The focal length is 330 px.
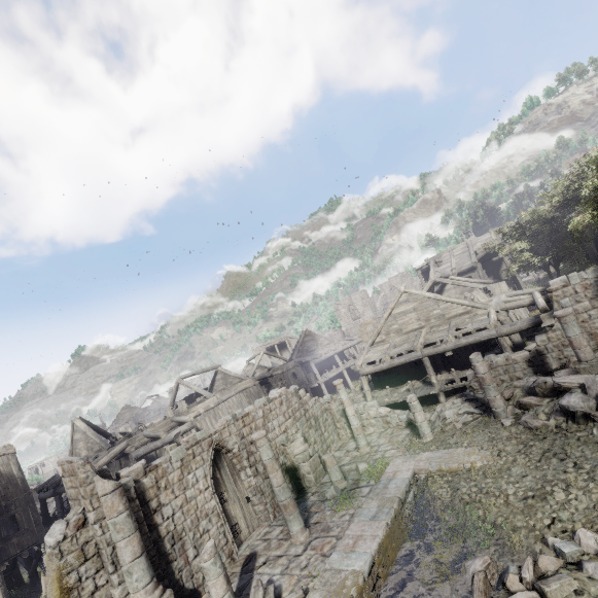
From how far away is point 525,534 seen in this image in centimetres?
839

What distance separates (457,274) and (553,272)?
26.8 meters

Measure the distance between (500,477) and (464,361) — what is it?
11.3m

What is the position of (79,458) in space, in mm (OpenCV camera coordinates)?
(-6462, 4728, 9359)

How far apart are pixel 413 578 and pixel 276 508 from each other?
7313 millimetres

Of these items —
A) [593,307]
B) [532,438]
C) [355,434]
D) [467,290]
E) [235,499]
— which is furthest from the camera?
[467,290]

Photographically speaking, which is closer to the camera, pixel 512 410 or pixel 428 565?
pixel 428 565

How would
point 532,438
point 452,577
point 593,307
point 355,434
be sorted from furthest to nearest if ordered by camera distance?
1. point 355,434
2. point 593,307
3. point 532,438
4. point 452,577

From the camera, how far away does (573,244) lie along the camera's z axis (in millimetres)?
26230

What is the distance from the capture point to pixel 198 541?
11225mm

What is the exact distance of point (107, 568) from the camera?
29.0ft

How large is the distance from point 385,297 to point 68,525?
74.1m

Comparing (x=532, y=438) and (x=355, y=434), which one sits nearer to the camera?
(x=532, y=438)

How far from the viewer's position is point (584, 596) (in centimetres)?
617

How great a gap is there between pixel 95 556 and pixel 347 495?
8961mm

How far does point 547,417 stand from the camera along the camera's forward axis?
39.8ft

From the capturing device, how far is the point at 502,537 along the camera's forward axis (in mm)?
8632

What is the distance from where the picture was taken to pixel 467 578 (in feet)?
25.7

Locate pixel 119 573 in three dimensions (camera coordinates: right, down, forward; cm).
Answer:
(-506, 779, 891)

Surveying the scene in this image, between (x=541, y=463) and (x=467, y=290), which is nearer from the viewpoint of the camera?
(x=541, y=463)

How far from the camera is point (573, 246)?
28.0 meters

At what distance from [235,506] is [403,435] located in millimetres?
9493

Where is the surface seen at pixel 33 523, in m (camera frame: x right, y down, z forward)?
(-15.01, 12.72, 17.76)
